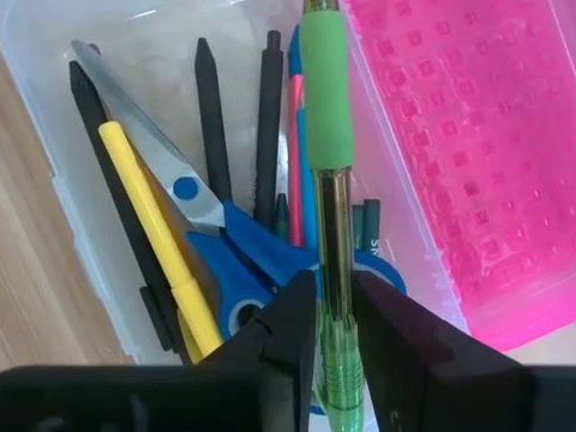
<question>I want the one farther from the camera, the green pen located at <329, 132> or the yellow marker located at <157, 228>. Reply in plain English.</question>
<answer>The yellow marker is the farther one.</answer>
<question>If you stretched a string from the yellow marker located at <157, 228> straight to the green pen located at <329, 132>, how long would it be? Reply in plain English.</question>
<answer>Somewhere around 102 millimetres.</answer>
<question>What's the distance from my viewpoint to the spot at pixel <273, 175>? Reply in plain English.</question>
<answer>Roughly 183 millimetres from the viewpoint.</answer>
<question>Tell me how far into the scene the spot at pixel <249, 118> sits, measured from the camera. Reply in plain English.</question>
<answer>Approximately 190 millimetres.</answer>
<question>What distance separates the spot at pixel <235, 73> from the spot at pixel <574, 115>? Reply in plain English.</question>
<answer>Just about 190 millimetres.</answer>
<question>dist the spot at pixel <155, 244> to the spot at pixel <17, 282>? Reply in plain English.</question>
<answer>68 millimetres</answer>
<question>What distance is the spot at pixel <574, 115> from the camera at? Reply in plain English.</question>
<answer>Depth: 217 millimetres.</answer>
